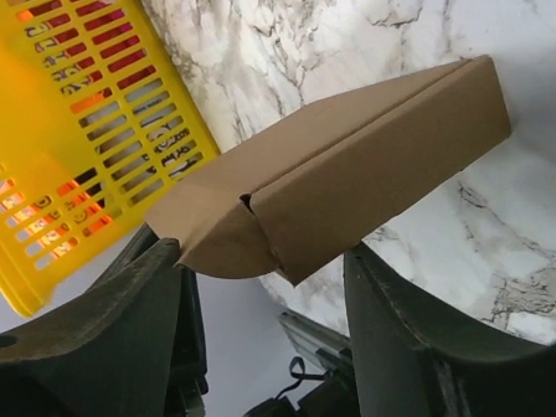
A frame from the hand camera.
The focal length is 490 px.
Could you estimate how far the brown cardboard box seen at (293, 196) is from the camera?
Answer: 125 mm.
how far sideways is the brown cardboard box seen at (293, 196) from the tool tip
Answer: 9 mm right.
